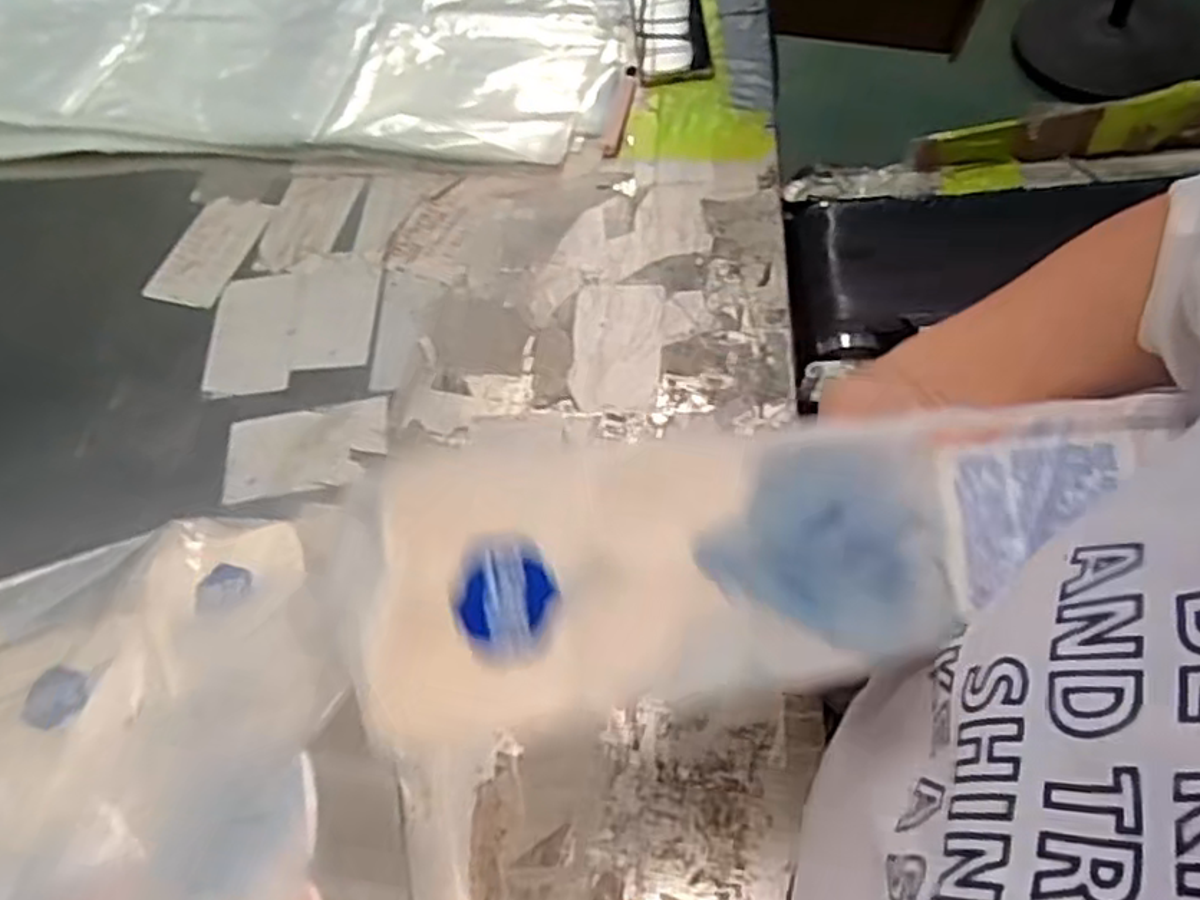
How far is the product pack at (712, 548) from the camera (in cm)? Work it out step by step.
Opposite edges: (359, 543), (1180, 422)
True size ≈ 31.0 cm
Apparent size = √((1180 − 359)² + (543 − 422)²) = 830 px
Focal length ≈ 900 px
Distance = focal length × true size / apparent size = 900 × 31.0 / 830 = 33.6 cm
